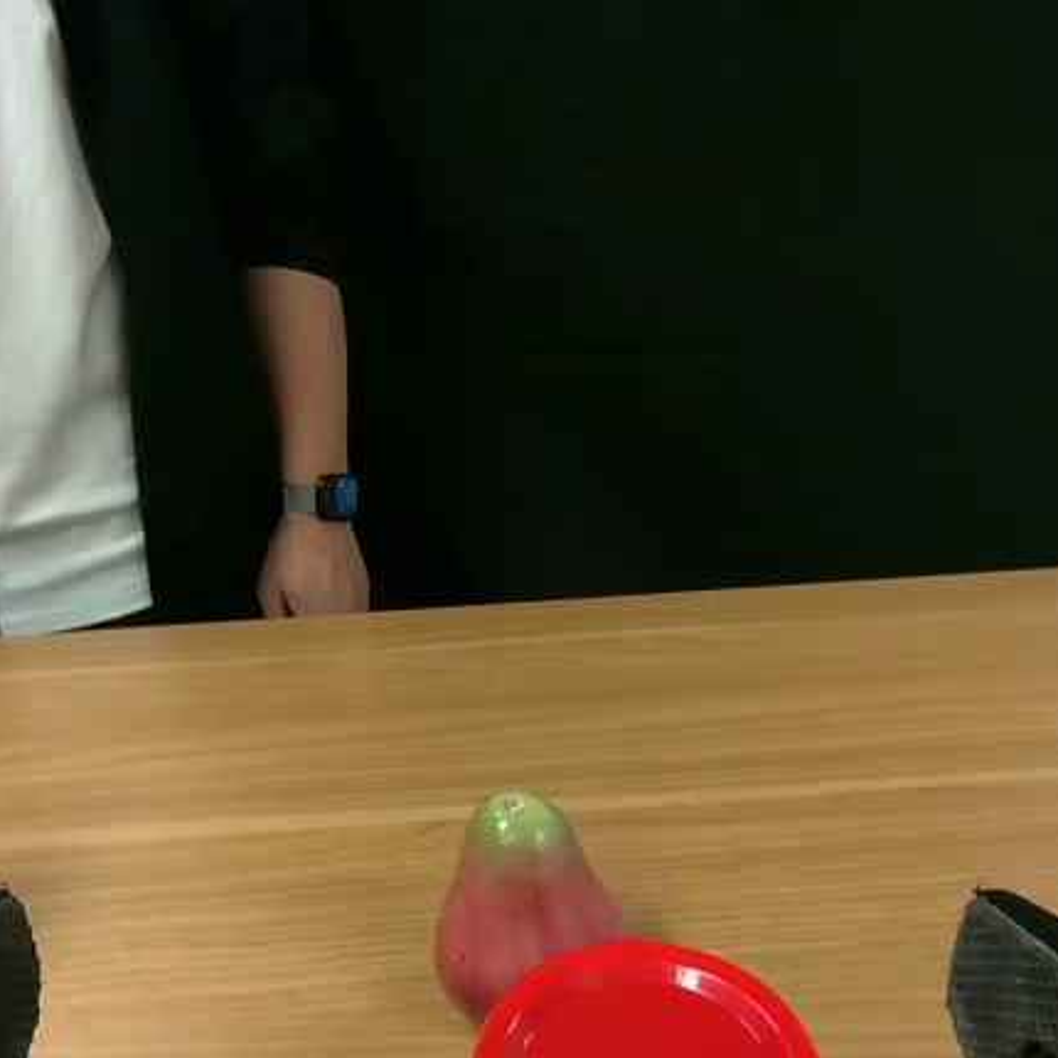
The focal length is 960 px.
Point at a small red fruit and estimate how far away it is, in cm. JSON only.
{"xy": [530, 899], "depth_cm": 29.1}
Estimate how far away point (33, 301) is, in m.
0.628
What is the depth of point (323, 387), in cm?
68.1
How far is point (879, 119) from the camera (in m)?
0.684
